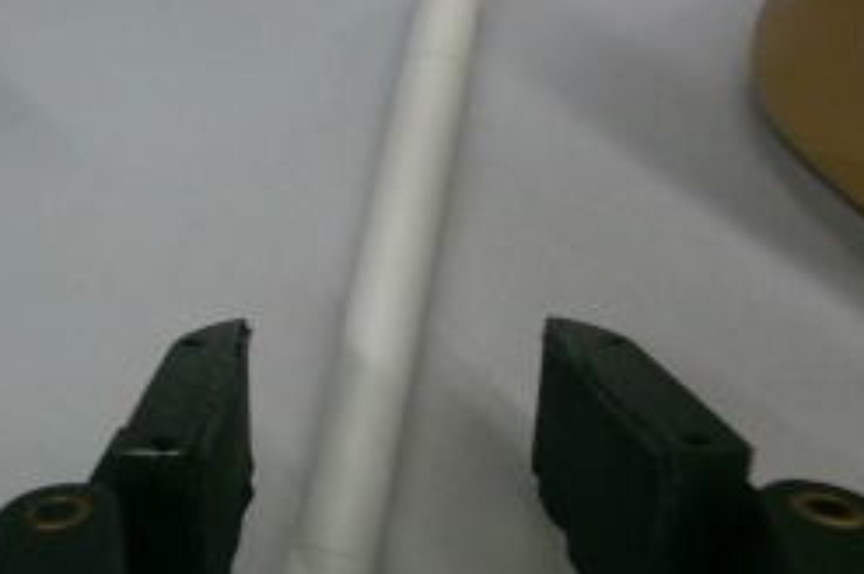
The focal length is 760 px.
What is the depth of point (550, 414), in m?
0.090
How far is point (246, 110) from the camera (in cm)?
15.2
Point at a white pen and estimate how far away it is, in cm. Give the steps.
Location: (386, 313)
Edges: (341, 345), (413, 360)
Size in pixels = sqrt((413 - 341)**2 + (360 - 345)**2) = 74 px
True size ~ 1.2 cm
Distance from the camera = focal length * true size / size in pixels = 760 * 1.2 / 74 = 12.3 cm
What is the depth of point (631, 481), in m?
0.071
